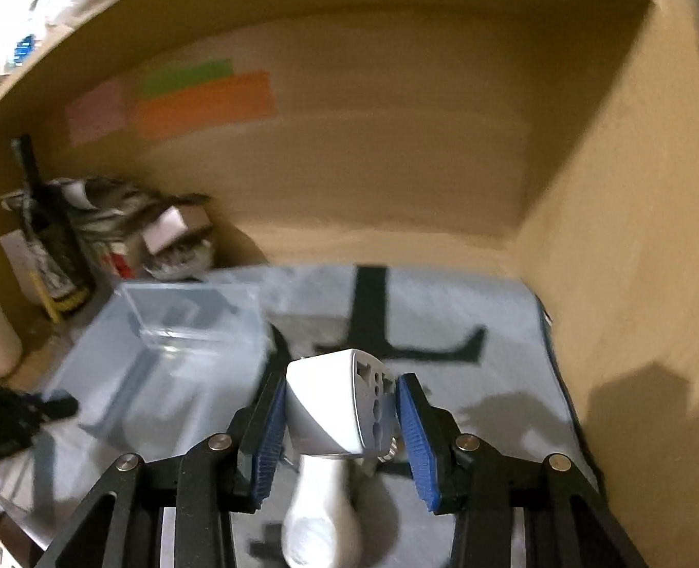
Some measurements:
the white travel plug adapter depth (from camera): 9.8 cm
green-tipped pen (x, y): Not in frame
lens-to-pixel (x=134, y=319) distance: 33.1 cm
